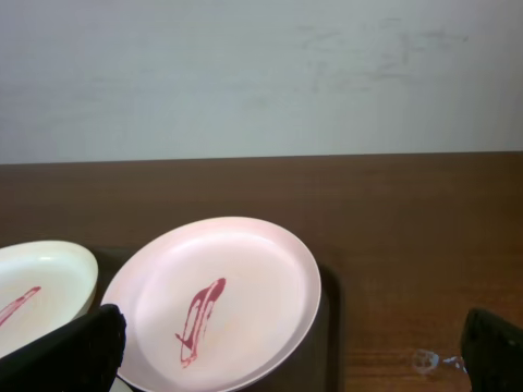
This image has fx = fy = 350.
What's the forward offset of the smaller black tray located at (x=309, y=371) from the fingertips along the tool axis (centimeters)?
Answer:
11.4
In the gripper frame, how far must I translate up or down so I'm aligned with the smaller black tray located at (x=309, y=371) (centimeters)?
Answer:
down: 16.1
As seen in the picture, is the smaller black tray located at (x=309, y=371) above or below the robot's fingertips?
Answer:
below
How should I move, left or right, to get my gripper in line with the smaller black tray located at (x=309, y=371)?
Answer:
right
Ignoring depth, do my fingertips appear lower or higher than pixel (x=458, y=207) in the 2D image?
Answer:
lower
